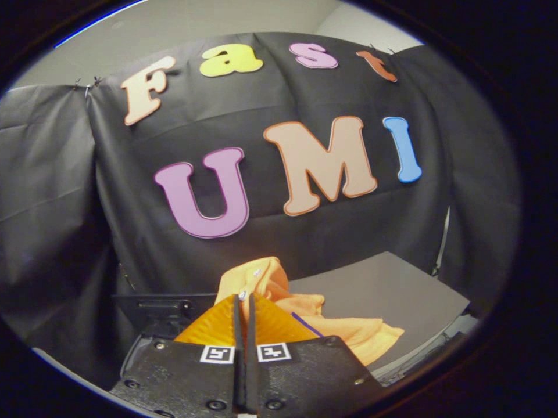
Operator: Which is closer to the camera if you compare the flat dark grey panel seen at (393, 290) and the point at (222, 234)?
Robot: The flat dark grey panel seen at (393, 290).
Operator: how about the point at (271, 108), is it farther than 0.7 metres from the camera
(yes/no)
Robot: No.
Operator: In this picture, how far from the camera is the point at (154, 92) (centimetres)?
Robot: 42.2 centimetres.
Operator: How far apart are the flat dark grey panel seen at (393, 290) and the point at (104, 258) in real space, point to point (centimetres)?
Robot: 79.6 centimetres.
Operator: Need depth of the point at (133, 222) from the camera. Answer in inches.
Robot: 19.8 inches.
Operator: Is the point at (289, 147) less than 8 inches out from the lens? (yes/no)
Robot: No.
